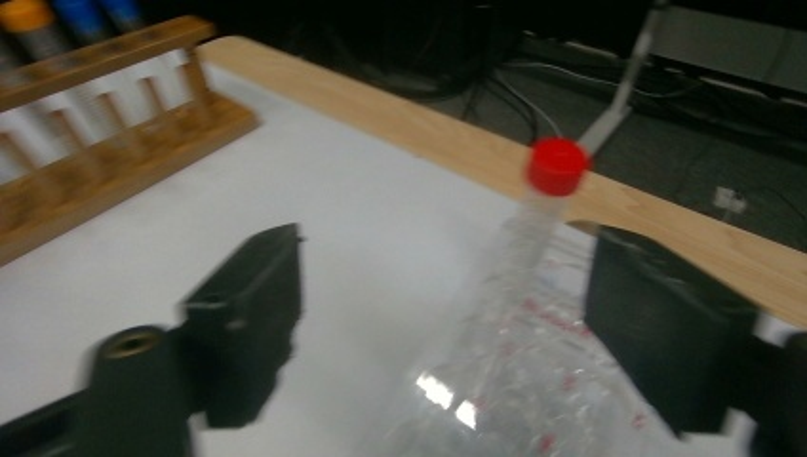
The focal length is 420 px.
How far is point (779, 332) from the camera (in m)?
0.238
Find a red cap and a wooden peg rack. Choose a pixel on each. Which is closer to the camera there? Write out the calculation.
Red cap: pixel (558, 160), depth: about 14.3 cm
Wooden peg rack: pixel (65, 191), depth: about 30.1 cm
Comparison: 14.3 < 30.1
Closer to the camera: red cap
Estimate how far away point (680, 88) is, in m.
1.603
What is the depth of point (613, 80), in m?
1.687
